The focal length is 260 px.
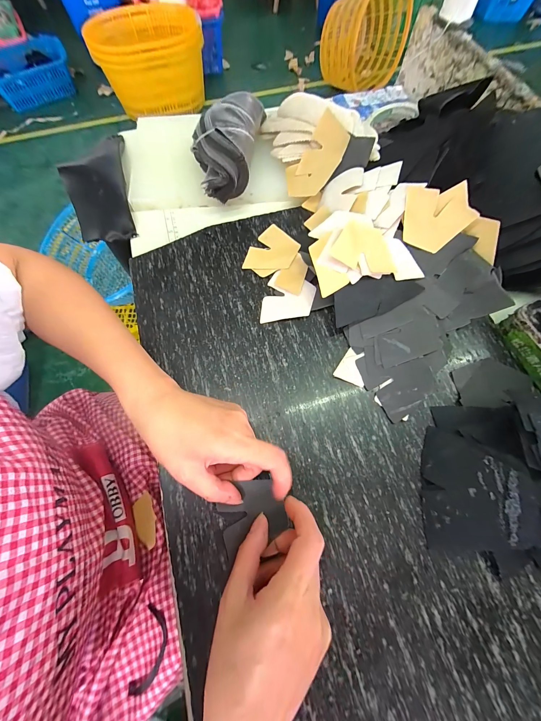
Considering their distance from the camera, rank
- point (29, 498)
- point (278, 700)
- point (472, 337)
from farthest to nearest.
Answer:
point (472, 337)
point (29, 498)
point (278, 700)

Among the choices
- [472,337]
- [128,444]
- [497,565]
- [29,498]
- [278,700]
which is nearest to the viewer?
[278,700]

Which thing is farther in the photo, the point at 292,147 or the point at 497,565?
the point at 292,147

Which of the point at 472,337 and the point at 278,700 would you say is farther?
the point at 472,337

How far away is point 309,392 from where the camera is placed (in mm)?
272

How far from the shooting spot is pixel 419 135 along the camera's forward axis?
0.32 m

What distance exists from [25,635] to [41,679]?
0.04m

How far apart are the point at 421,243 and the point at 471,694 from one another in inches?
15.89

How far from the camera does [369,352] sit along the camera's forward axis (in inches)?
11.09

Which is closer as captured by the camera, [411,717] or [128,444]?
[411,717]

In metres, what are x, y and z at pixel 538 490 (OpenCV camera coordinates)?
(0.200, 0.097, 0.192)

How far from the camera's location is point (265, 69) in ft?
6.41

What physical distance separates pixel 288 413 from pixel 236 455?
87 millimetres

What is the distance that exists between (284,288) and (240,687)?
32.1cm

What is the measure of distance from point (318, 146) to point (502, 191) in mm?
236

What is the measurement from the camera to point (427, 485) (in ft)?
0.77

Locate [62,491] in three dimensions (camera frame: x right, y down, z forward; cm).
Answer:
(-17.8, 11.2, 22.0)

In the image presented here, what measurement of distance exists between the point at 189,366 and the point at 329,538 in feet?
0.70

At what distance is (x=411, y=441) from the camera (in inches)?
9.97

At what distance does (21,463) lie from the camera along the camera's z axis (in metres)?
0.19

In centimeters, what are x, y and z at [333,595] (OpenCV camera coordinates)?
(5.1, 19.2, 21.0)

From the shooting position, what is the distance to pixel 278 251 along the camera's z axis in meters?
0.33

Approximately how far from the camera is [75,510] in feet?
0.75
